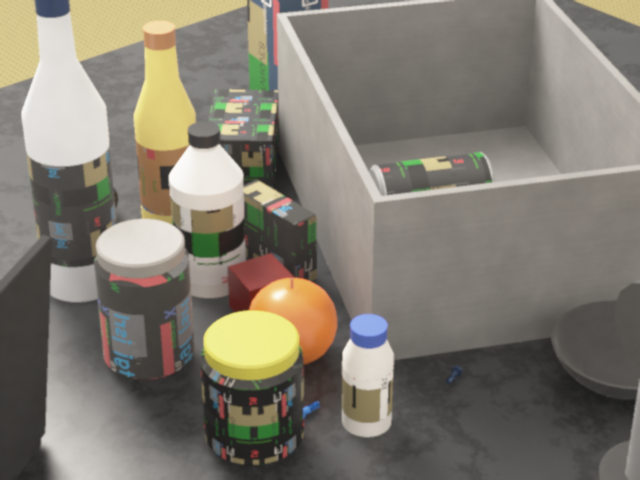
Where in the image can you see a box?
[249, 131]

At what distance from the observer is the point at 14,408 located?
108.9 cm

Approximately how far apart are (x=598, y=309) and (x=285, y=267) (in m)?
0.302

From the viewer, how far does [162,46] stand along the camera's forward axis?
132.1cm

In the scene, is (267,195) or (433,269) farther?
(267,195)

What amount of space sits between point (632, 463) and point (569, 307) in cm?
23.8

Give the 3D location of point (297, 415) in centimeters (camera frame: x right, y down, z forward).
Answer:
(-1.8, 14.3, 114.6)

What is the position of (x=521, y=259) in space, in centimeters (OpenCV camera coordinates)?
(17.9, 1.7, 124.5)

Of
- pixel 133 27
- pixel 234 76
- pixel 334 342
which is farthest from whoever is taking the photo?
pixel 133 27

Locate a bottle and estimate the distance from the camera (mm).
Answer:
(367,378), 1150 mm

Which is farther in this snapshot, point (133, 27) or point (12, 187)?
point (133, 27)

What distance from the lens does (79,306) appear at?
1.343m

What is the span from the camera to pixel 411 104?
1.592 metres

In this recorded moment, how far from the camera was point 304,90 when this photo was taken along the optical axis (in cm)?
140.9

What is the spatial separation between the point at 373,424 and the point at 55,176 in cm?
36.8

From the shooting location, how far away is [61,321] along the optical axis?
132.2cm

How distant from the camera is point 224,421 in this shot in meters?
1.129

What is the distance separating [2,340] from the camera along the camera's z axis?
1025 mm

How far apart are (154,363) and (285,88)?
402mm
